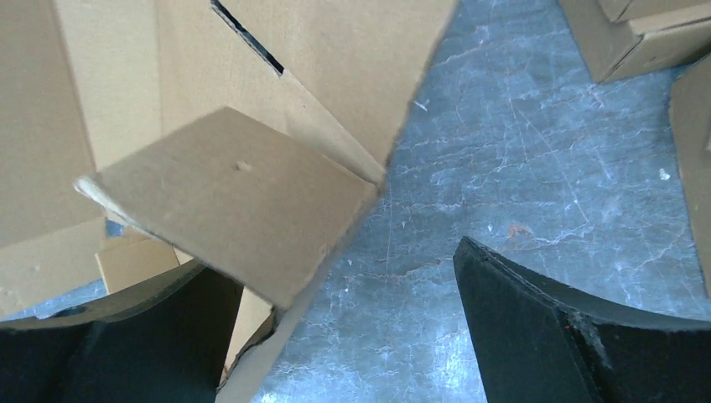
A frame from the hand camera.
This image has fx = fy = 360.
1. Suppose the robot wants the cardboard near [689, 109] dead centre in its view. Should it rotate the camera right or left?
Right
2. Would the left arm have the shorter reach to the box near [655, 42], if arms stood at the photo's left and right edges?
No
